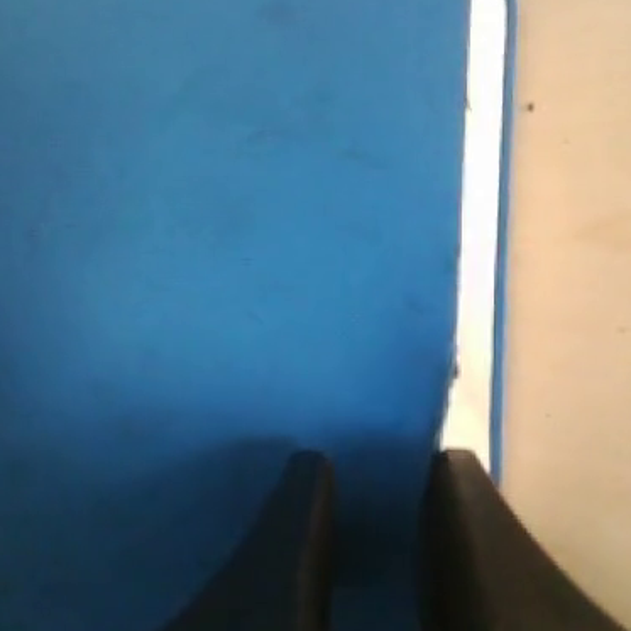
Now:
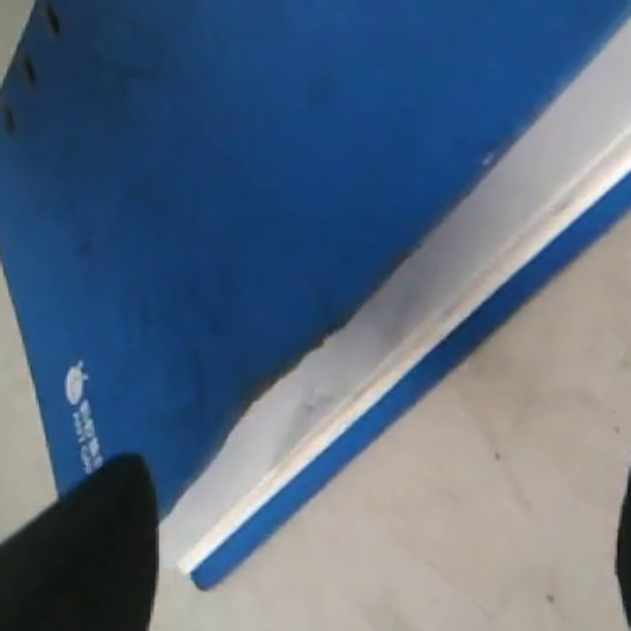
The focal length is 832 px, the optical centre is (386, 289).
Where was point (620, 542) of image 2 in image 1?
on the gripper
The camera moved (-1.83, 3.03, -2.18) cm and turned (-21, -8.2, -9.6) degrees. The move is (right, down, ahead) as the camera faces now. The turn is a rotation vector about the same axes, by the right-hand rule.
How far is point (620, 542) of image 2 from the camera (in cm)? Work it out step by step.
Match in image 1: it moves with the camera, so can't triangulate
Depth ≈ 11.7 cm
